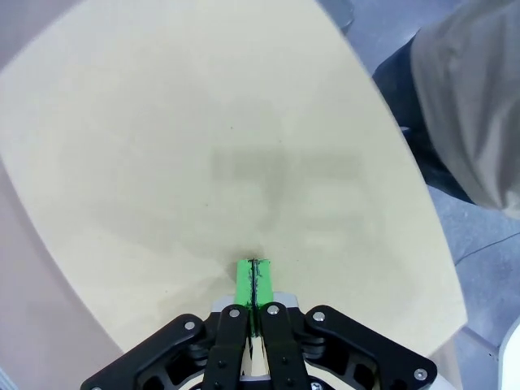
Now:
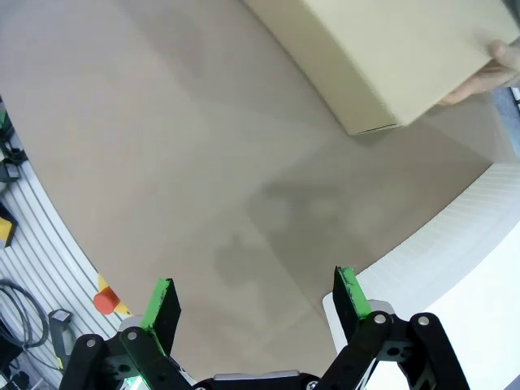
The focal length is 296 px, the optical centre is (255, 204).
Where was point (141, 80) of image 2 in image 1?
[41, 276]
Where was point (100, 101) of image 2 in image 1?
[12, 279]
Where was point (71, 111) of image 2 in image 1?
out of view
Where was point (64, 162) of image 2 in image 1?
out of view
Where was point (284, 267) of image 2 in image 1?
out of view
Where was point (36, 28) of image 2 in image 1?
out of view
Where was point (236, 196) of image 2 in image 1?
out of view
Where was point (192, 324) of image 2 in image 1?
out of view
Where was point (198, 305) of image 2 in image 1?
out of view
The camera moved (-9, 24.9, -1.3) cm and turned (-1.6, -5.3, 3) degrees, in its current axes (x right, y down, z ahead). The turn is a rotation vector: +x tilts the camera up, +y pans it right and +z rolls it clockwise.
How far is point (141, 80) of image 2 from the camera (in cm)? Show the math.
In image 1: (41, 276)
Lens distortion: too large to triangulate
Depth ≈ 33.0 cm
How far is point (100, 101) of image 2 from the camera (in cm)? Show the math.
In image 1: (12, 279)
Lens distortion: too large to triangulate
Depth ≈ 34.5 cm
